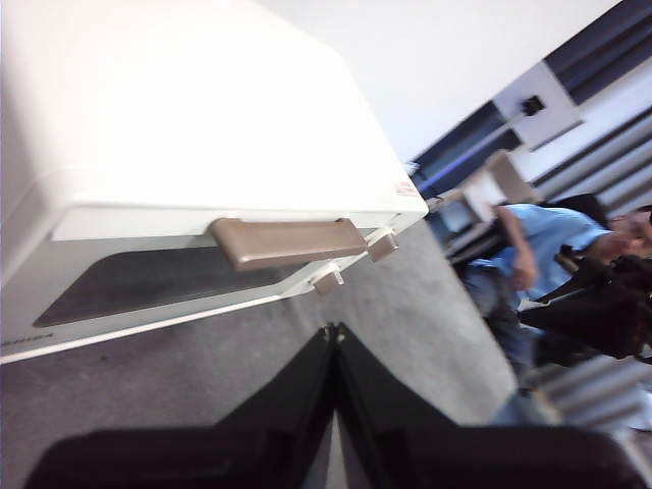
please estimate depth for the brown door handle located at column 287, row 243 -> 25.9 cm
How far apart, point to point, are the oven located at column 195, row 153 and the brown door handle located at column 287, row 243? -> 7.0 cm
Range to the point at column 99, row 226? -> 18.2 cm
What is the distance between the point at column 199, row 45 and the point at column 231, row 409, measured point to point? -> 29.7 cm
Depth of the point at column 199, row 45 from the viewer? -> 28.2 cm
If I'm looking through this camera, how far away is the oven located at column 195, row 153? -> 22.1 cm
